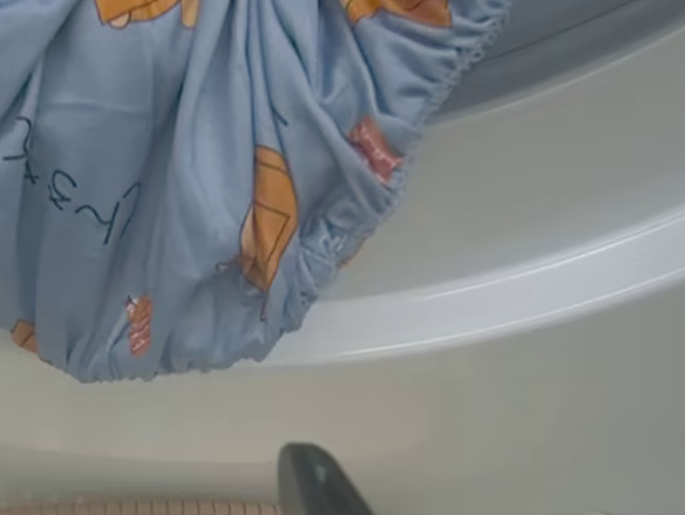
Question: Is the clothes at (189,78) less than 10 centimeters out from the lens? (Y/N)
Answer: N.

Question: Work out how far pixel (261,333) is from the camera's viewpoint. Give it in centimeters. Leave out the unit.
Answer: 21.8

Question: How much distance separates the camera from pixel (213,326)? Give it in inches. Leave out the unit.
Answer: 8.6

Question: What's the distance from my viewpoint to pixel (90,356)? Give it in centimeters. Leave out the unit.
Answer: 22.0

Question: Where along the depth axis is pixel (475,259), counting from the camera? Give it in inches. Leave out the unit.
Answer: 11.5

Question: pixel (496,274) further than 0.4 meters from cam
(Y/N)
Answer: N.

